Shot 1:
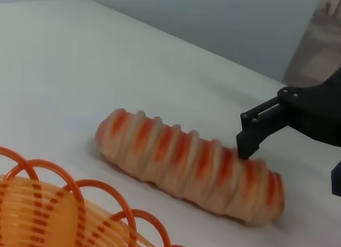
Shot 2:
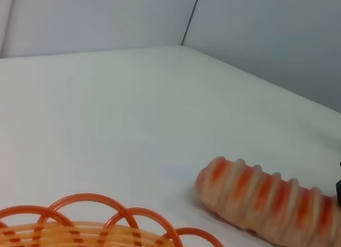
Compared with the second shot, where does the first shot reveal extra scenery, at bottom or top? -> bottom
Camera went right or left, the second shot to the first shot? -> right
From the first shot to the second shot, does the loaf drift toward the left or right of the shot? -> right
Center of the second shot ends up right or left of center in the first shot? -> left
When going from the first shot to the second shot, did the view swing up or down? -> up
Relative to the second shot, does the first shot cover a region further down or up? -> down
